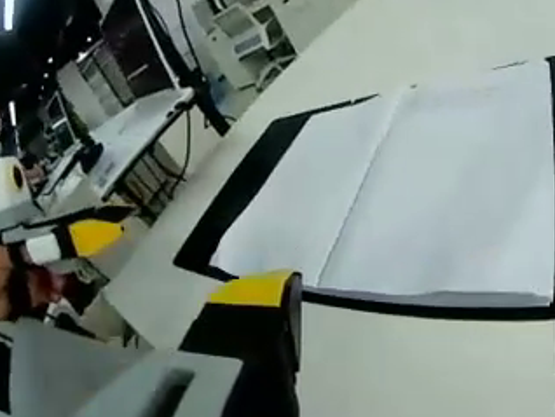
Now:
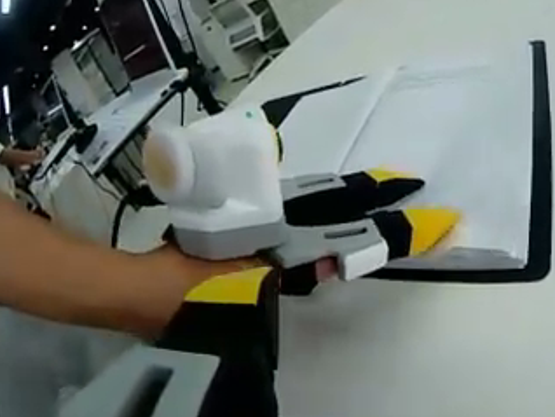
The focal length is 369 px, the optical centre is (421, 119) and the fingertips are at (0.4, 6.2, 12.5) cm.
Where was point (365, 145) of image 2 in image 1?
[380, 171]
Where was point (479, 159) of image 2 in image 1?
[498, 188]
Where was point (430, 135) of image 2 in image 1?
[448, 161]
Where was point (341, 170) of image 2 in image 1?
[356, 198]
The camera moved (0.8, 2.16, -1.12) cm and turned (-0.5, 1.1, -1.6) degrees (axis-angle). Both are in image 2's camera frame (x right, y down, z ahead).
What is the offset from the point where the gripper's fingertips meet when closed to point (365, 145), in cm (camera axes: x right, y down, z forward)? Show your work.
Same point in image 1: (380, 171)
Lens distortion: small
Corrected for the turn = (380, 171) rotated by (0.5, -1.1, 1.6) degrees = (371, 167)
Shift in y = 167 - 145 = 22 px
Pixels from centre = 167 - 119 = 48 px
Depth = (focal length * move down - pixels from centre * move ahead) / shift = (369 * 2.16 - 48 * (-1.12)) / 22 = (797.04 - (-53.76)) / 22 = 850.8 / 22 = 38.7 cm
Right of the camera = (x - centre x) * depth / focal length = (365 - 421) * 38.7 / 369 = -5.9 cm
Down from the camera = (y - centre y) * depth / focal length = (145 - 119) * 38.7 / 369 = 2.7 cm
From the fingertips = (right, down, depth) - fingertips = (-5.9, 2.7, 38.7) - (0.4, 6.2, 12.5) = (-6.3, -3.5, 26.2) cm
Would closing now pinch that exact spot? no
